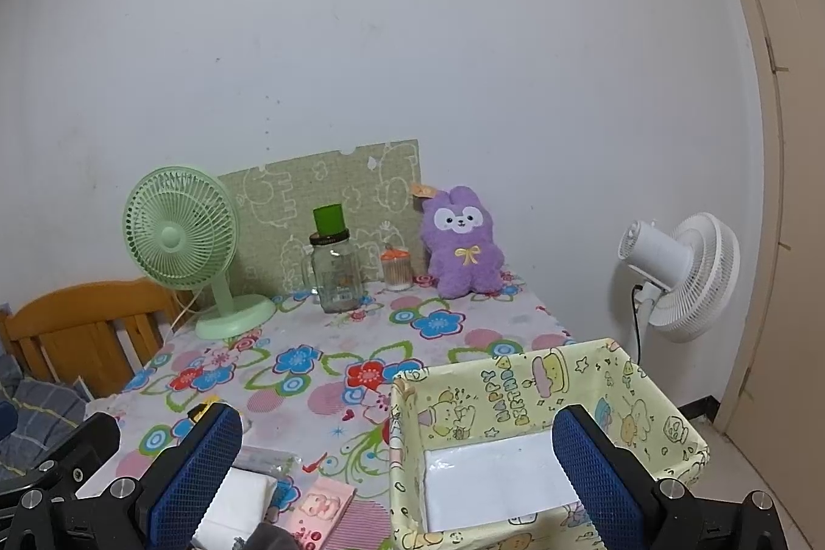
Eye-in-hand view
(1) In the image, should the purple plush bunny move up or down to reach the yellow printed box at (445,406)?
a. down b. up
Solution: a.
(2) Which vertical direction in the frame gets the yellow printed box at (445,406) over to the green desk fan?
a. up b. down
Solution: a.
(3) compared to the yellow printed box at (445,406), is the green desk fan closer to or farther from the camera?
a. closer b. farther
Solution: b.
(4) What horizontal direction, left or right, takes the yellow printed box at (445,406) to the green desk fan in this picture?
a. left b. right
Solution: a.
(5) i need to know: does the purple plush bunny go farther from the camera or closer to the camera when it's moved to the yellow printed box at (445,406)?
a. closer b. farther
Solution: a.
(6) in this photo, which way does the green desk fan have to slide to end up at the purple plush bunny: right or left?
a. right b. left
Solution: a.
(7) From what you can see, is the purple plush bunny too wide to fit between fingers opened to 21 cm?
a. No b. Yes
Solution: a.
